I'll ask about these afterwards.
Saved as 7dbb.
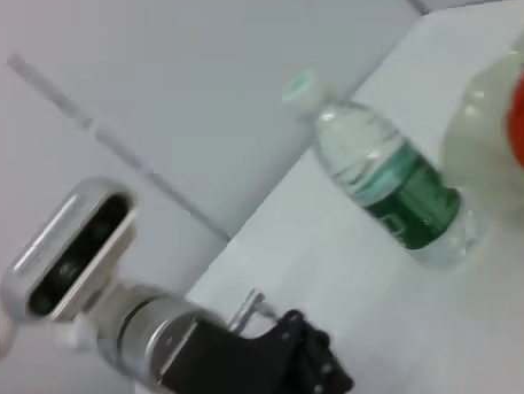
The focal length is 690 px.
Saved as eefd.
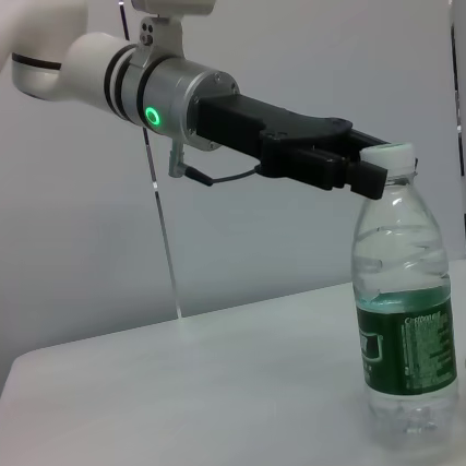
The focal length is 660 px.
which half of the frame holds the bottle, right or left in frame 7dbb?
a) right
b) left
a)
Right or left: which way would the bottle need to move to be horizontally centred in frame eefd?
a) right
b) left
b)
